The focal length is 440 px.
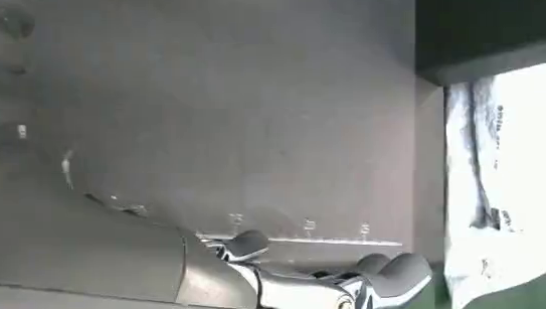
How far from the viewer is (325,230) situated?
25.8 centimetres

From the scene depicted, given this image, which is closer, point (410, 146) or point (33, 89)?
point (33, 89)

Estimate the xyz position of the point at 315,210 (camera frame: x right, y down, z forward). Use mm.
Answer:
(25, 33, 254)

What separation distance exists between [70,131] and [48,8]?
0.159 ft

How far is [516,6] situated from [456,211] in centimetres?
18.5

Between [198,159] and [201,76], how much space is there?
0.040 metres

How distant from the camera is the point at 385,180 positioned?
298 mm

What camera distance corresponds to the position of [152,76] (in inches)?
7.88

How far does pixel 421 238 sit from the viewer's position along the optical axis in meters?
0.321

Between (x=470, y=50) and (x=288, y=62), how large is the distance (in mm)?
144

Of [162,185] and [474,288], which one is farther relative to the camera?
[474,288]

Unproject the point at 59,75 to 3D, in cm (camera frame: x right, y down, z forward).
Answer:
(-8.2, -3.1, 17.7)

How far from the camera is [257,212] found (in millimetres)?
229

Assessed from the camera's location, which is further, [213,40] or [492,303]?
[492,303]

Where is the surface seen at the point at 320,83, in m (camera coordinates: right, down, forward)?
(0.030, -0.044, 0.267)

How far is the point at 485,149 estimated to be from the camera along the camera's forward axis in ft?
1.215

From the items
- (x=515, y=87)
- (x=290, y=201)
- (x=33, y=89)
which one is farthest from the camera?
(x=515, y=87)

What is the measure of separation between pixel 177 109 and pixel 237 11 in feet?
0.218

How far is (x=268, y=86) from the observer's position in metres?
0.241

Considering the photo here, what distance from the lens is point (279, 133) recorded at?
24.3 centimetres

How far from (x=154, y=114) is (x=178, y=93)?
0.016 meters

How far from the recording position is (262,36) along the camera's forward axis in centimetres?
24.2

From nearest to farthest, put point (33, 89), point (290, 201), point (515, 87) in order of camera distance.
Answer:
point (33, 89) → point (290, 201) → point (515, 87)
